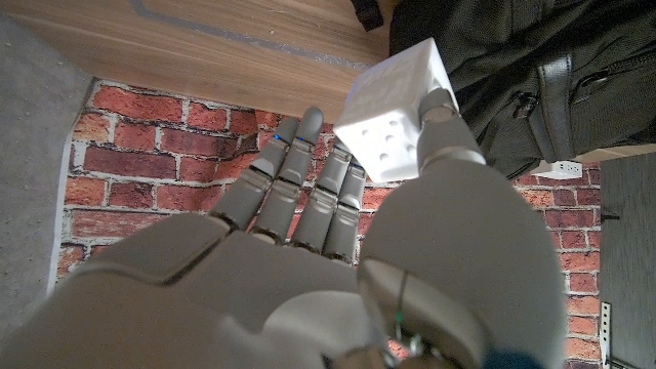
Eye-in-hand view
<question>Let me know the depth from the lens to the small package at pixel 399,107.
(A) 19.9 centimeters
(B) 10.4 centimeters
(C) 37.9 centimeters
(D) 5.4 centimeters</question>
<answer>(B)</answer>
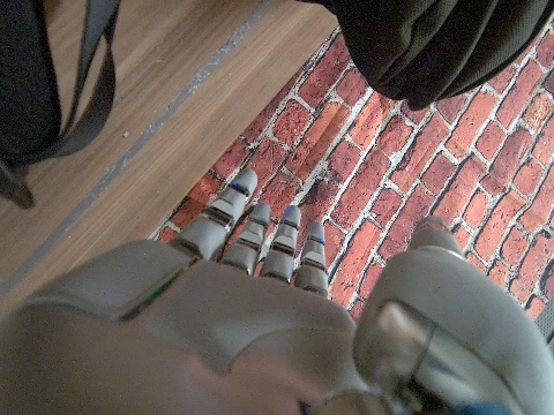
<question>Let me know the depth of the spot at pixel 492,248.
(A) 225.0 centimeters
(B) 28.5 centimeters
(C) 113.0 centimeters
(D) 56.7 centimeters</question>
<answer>(D)</answer>
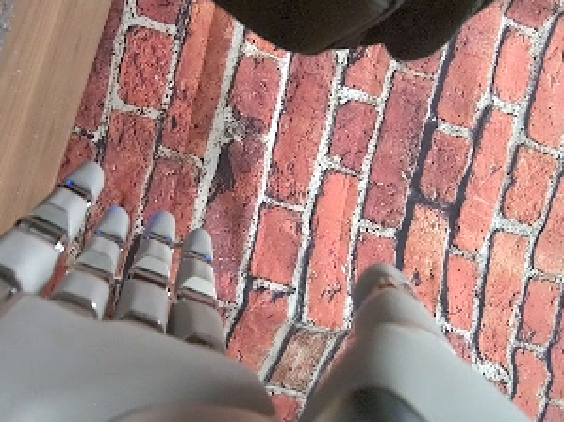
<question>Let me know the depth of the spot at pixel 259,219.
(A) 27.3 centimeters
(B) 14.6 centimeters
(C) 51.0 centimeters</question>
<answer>(C)</answer>
